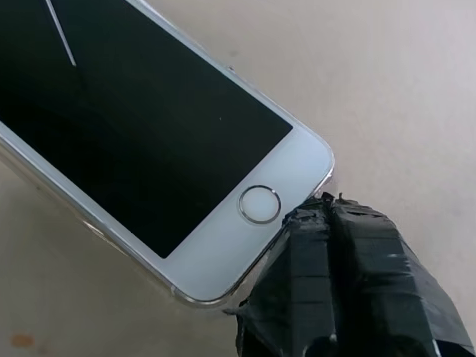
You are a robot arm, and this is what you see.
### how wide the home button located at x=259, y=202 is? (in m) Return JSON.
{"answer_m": 0.011}

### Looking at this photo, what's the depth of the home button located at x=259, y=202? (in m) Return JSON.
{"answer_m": 0.104}

